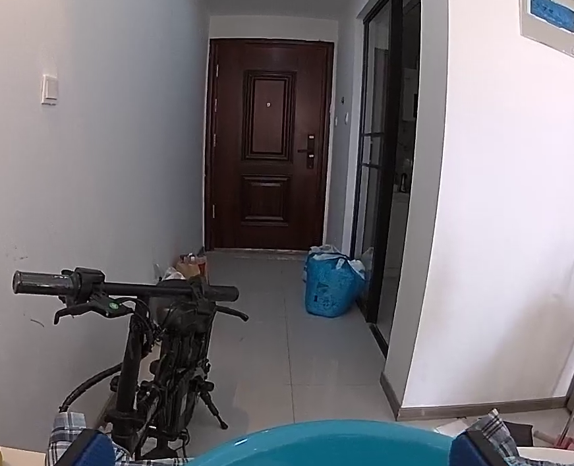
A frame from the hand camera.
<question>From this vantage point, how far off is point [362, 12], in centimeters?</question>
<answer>272.3 cm</answer>
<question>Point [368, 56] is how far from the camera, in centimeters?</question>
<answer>282.4 cm</answer>
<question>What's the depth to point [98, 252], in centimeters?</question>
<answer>148.4 cm</answer>
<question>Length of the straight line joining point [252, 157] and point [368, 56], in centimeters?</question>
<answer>159.7 cm</answer>
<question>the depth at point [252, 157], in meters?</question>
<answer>3.967 m</answer>
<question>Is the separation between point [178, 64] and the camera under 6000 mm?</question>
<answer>yes</answer>
